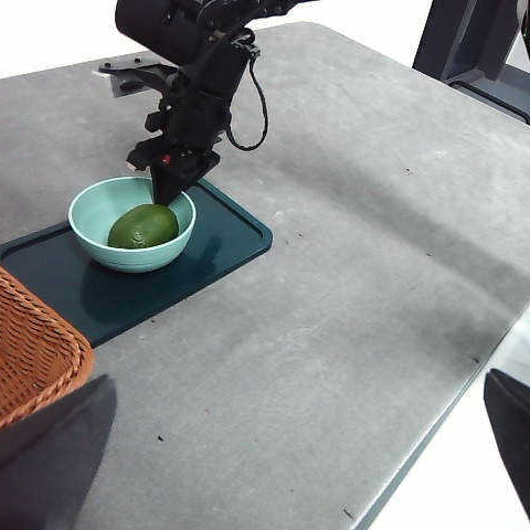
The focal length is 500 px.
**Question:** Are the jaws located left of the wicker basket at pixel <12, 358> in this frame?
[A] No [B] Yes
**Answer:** [A] No

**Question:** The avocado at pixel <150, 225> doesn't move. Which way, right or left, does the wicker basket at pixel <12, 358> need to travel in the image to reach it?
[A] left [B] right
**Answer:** [B] right

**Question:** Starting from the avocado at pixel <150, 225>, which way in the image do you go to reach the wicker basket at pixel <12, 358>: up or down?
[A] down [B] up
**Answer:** [A] down

